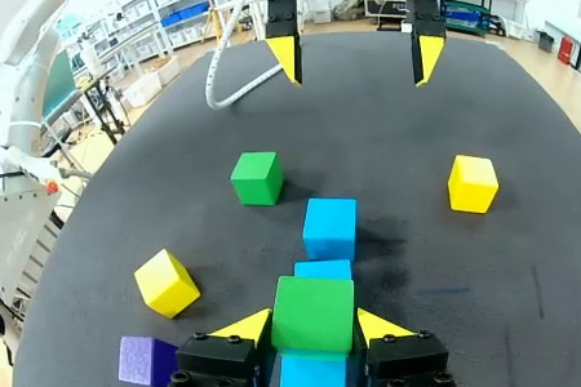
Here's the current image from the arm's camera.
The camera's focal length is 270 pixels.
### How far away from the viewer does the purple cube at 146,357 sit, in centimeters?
The depth is 11.5 cm.

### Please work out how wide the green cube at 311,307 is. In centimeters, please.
Roughly 3.0 cm.

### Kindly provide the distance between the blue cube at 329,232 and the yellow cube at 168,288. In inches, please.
About 4.2 in apart.

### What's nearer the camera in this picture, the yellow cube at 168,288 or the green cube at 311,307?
The green cube is closer.

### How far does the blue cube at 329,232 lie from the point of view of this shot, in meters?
Approximately 0.157 m.

